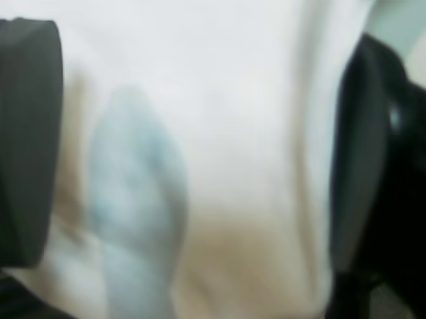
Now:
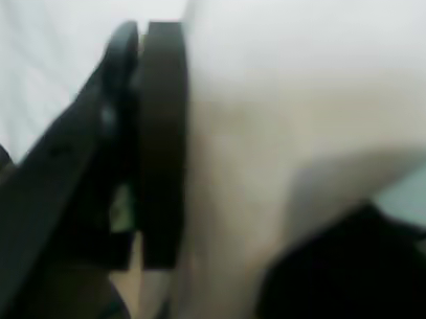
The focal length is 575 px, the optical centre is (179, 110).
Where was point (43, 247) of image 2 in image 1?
on the gripper
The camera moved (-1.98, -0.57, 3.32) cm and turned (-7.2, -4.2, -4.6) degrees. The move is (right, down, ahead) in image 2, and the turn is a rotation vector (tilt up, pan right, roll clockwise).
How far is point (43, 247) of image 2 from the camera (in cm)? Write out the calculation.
In image 1: it moves with the camera, so can't triangulate
Depth: about 6.7 cm
